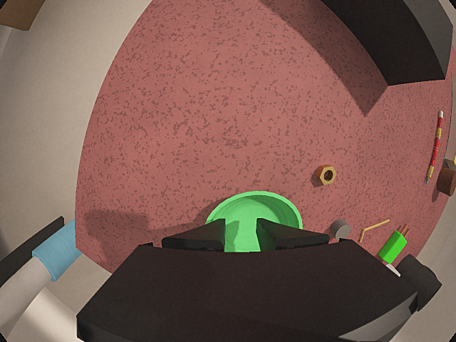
Lining up the fingers on the plug seen at (394, 245) means moving them 0.23 metres right and 0.07 metres down.
In the pointing direction, the distance still to close between the jaws and the nut seen at (329, 176) is 0.02 metres.
In the gripper's forward direction, the gap from the tips to the hex key seen at (371, 227) measures 0.03 metres.
Measured along the approach axis, the fingertips are short of the bowl seen at (247, 214) by 0.02 metres.
The lateral correction needed for the cap seen at (340, 229) is to the right.
Point (241, 151) lies roughly 0.06 metres from the fingertips.
